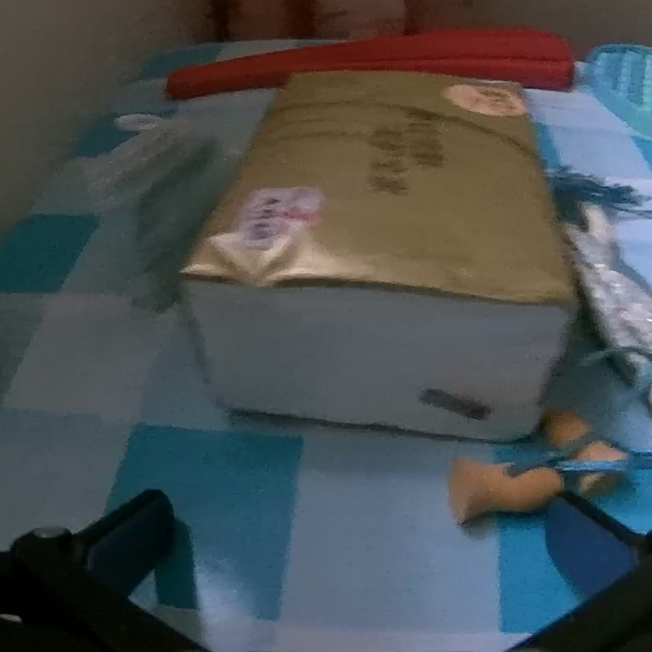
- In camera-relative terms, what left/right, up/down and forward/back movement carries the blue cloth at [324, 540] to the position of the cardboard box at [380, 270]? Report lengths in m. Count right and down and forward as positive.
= 0.01, -0.07, -0.02
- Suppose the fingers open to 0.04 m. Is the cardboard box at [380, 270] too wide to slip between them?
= Yes
